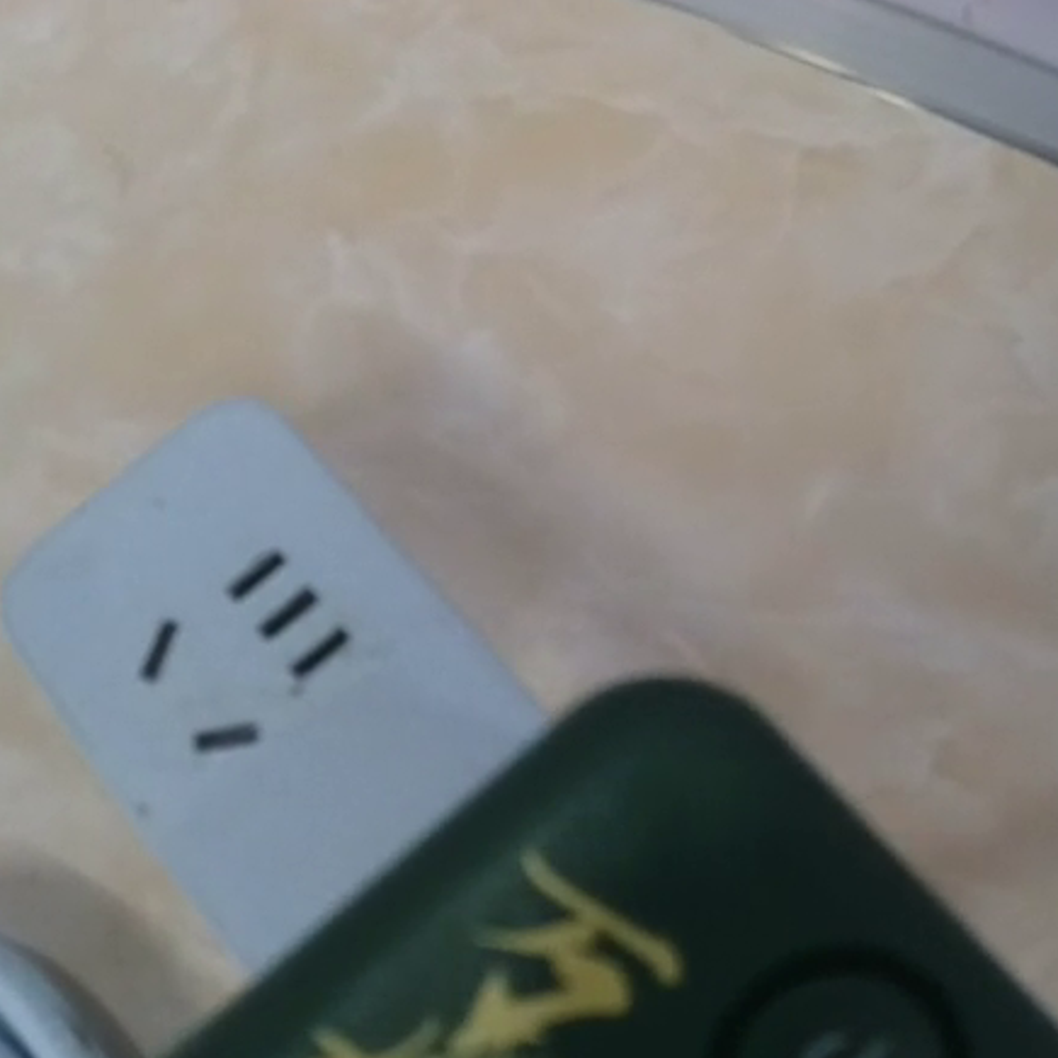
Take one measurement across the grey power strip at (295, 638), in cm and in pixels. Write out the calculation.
True span: about 4.3 cm
Opposite edges: (111, 789), (399, 554)
Span in the image = sqrt((399 - 111)^2 + (789 - 554)^2) = 372 px
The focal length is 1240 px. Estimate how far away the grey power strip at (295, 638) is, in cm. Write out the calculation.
Depth = focal length * true span / span in the image = 1240 * 4.3 / 372 = 14.3 cm
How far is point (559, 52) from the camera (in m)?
0.204
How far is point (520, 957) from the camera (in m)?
0.068
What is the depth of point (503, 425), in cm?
17.9
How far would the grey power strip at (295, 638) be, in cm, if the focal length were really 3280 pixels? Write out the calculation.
Depth = focal length * true span / span in the image = 3280 * 4.3 / 372 = 37.9 cm
